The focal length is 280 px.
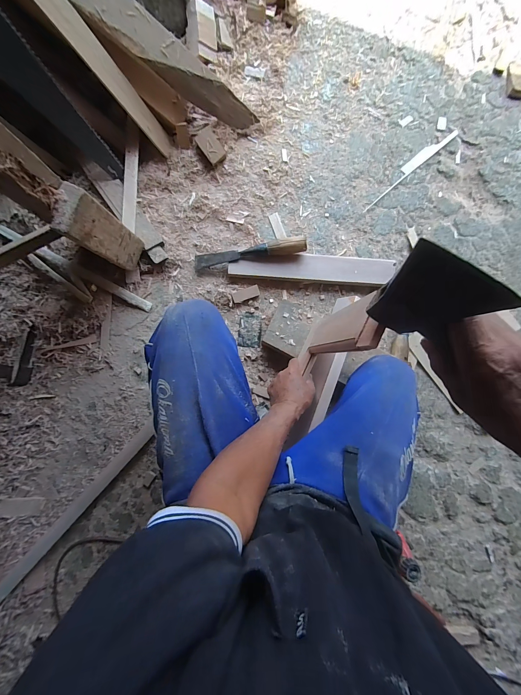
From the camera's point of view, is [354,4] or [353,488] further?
[354,4]

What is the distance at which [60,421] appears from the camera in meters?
0.661

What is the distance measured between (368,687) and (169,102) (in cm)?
97.1

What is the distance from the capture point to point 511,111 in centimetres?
77.7

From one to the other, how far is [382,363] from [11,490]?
0.853m

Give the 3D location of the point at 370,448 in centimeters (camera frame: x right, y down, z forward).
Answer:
(18.6, 17.1, 46.9)

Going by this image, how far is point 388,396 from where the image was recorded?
1.683 ft

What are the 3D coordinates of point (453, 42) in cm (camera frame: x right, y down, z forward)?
(55.9, -88.0, 80.0)

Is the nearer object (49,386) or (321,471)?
(321,471)

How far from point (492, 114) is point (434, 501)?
1.069 metres

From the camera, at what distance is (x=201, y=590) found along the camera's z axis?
8.04 inches

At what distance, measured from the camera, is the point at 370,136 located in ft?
2.534

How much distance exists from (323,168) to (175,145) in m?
0.399

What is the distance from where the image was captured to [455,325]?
23.2 cm

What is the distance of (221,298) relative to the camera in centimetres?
70.8

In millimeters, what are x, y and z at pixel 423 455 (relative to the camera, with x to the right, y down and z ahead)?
(415, 276, 704)

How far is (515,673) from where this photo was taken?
660mm

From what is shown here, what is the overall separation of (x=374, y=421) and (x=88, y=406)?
2.125 ft

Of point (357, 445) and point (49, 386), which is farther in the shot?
point (49, 386)

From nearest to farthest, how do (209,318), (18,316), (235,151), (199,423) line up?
1. (199,423)
2. (209,318)
3. (18,316)
4. (235,151)

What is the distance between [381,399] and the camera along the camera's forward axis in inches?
20.03

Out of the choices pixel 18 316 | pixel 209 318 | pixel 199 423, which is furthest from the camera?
pixel 18 316

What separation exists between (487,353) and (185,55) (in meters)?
0.819
